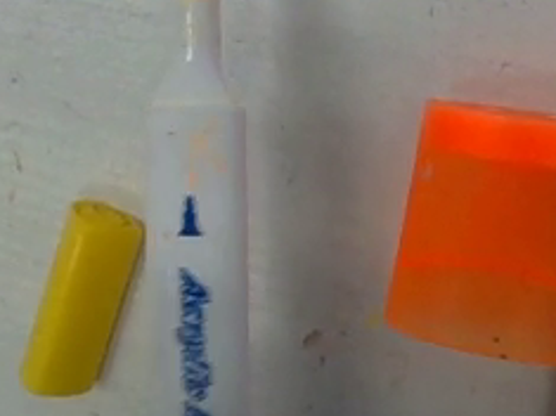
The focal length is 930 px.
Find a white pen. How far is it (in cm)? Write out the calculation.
Location: (197, 126)
Endpoints: (160, 355), (248, 354)
Span in pixels = √((248 - 160)² + (355 - 354)²) = 88 px
Physical span ≈ 1.1 cm
Distance from the camera = focal length × physical span / span in pixels = 930 × 1.1 / 88 = 11.6 cm
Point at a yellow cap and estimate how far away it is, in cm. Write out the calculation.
Location: (91, 263)
Endpoints: (52, 396), (112, 206)
Span in pixels = √((112 - 52)² + (396 - 206)²) = 199 px
Physical span ≈ 3.2 cm
Distance from the camera = focal length × physical span / span in pixels = 930 × 3.2 / 199 = 15.0 cm
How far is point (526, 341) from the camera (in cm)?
11.9
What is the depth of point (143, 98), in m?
0.141
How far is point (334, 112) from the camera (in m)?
0.132
